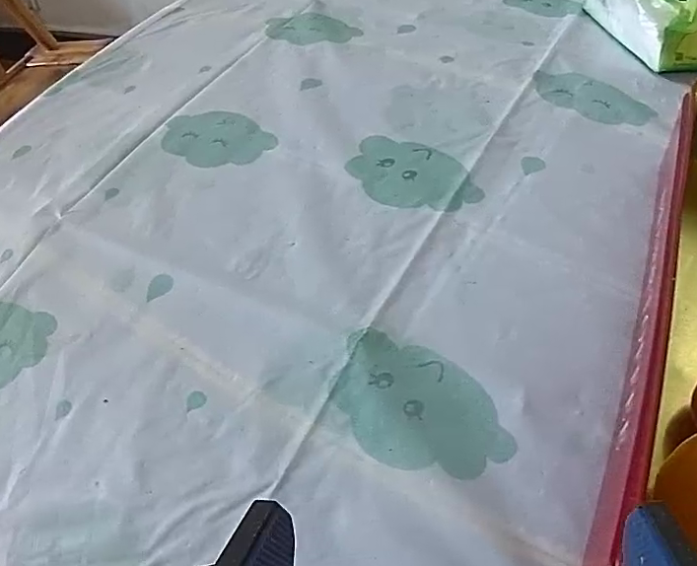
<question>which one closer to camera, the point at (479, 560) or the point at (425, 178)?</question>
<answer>point at (479, 560)</answer>
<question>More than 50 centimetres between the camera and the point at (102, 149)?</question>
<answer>No</answer>
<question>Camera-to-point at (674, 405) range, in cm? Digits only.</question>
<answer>18.4</answer>
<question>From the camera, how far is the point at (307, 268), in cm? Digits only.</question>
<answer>24.1</answer>
